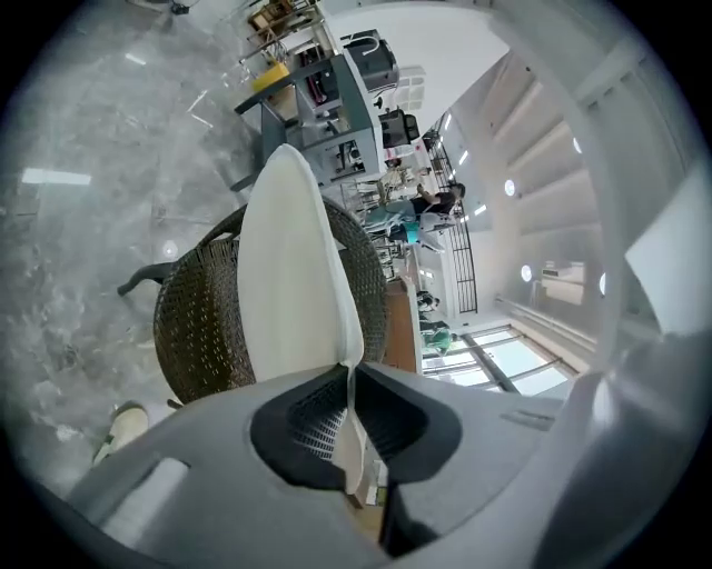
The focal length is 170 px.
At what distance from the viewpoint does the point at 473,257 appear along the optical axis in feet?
17.62

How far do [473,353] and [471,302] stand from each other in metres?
2.35

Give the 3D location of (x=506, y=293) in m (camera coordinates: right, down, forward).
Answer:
(5.759, 0.456, 5.076)

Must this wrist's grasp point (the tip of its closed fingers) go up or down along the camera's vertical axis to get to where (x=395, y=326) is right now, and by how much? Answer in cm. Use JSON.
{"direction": "down", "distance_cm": 11.2}

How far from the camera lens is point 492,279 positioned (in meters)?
5.23

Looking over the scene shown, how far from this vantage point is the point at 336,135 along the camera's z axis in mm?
554

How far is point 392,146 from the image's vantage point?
5.831ft

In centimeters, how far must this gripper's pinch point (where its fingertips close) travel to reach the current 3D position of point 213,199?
93.5

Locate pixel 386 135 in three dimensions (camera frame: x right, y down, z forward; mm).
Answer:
(397, -1854, 1687)

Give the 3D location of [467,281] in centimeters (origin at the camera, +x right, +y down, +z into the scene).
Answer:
(420.4, -1.0, 556.1)

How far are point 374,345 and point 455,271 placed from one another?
6.31 m

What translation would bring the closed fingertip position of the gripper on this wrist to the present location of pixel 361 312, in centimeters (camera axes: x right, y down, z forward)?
(1.2, 4.9, 43.6)

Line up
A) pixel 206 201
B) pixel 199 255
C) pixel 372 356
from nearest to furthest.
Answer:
pixel 199 255 → pixel 372 356 → pixel 206 201

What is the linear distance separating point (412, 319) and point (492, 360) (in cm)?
471.2

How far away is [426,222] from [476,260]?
5108 mm

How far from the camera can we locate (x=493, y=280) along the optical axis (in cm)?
521.8

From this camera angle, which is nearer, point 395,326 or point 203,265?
point 203,265

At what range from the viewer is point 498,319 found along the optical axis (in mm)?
4662

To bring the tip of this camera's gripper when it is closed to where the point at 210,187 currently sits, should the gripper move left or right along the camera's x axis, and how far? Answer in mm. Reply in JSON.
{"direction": "left", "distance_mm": 686}

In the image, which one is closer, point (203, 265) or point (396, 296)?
point (203, 265)

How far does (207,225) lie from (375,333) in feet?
2.71

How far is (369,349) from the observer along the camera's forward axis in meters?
0.51

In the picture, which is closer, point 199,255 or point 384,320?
point 199,255

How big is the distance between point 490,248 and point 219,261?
719.6cm

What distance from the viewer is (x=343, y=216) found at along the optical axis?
424 millimetres

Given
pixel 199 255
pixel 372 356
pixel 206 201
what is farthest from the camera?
pixel 206 201

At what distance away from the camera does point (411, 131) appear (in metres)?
1.67
